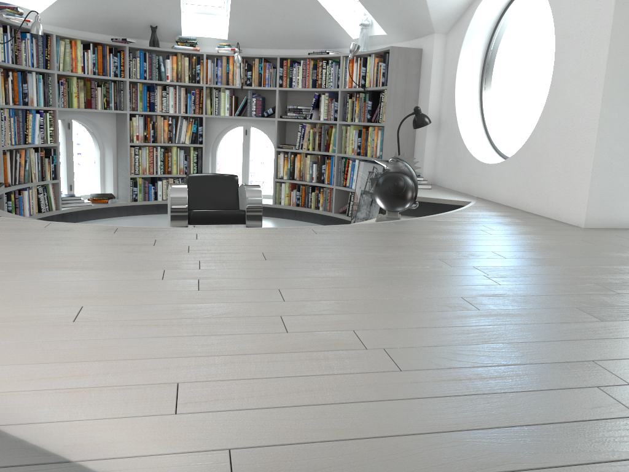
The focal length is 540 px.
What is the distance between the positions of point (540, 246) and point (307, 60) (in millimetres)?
4534

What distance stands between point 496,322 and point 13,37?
16.0 ft

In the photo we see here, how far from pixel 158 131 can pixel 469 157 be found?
12.8 feet

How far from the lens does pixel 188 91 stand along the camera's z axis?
714cm

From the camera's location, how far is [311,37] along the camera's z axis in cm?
674

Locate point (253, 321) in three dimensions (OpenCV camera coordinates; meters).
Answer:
(-0.18, 0.30, 1.59)

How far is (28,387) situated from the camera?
3.78 feet

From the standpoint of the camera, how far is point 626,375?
4.42 ft

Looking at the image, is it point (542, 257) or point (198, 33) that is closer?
point (542, 257)

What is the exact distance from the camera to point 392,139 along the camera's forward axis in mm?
5690

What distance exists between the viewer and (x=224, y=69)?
689cm

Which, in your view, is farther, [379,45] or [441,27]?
[379,45]

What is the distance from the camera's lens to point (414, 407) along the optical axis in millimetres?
1146

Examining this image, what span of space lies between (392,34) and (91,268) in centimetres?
480

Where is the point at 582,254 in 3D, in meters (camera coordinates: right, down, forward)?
(1.32, 0.17, 2.67)

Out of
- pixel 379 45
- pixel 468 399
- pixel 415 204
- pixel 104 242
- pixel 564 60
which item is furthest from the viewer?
pixel 379 45

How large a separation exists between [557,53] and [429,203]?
57.7 inches

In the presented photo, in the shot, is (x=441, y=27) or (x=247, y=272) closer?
(x=247, y=272)

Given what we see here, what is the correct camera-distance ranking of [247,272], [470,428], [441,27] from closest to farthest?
[470,428] → [247,272] → [441,27]

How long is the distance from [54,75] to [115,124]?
3.75 feet

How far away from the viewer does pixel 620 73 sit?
10.8 ft

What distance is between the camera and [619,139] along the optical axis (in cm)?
337

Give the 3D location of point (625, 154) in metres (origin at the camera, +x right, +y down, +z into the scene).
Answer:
(1.94, -0.41, 3.40)
